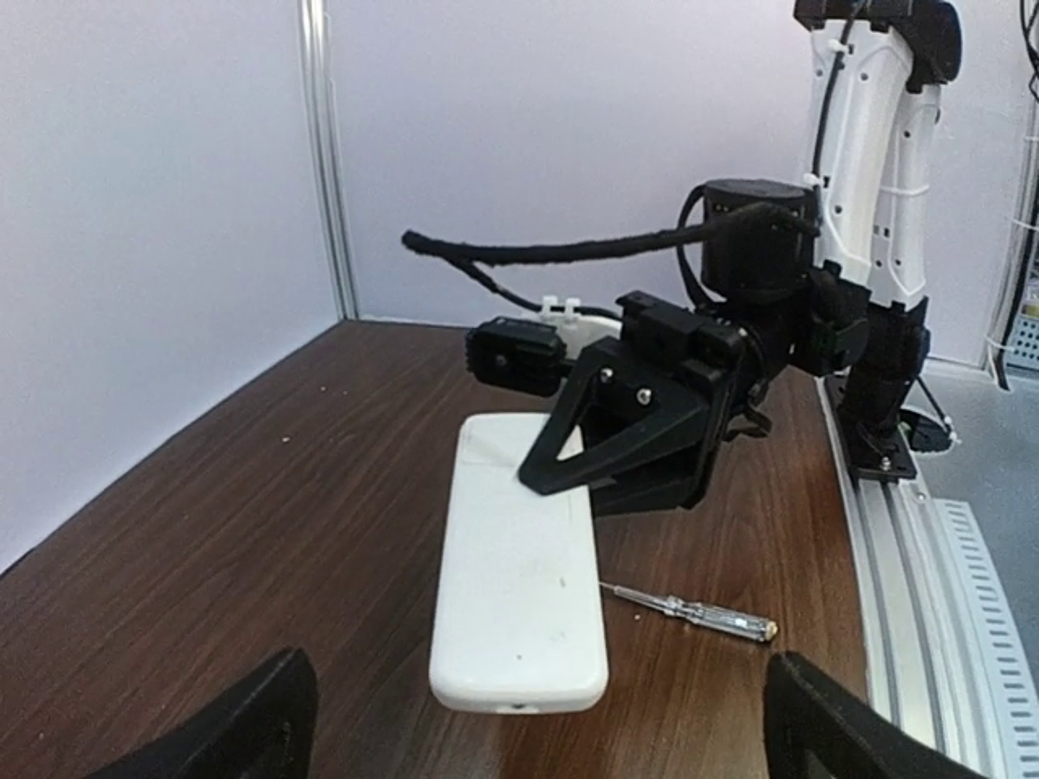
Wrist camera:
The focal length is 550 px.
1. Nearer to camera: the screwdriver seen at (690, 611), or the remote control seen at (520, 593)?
It's the remote control.
